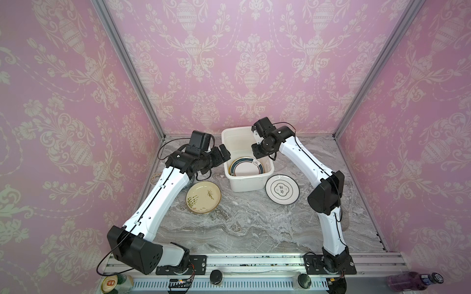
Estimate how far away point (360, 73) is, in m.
0.933
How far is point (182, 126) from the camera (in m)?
1.222
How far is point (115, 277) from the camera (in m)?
0.636
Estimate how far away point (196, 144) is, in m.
0.563
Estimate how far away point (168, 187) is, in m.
0.463
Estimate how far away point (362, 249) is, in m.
0.797
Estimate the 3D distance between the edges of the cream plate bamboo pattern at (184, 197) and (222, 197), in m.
0.193
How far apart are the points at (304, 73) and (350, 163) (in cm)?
62.6
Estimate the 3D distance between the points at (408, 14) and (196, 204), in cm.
121.3
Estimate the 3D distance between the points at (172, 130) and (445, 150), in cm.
132.7
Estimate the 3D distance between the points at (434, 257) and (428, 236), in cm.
6.9
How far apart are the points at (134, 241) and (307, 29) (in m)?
0.970
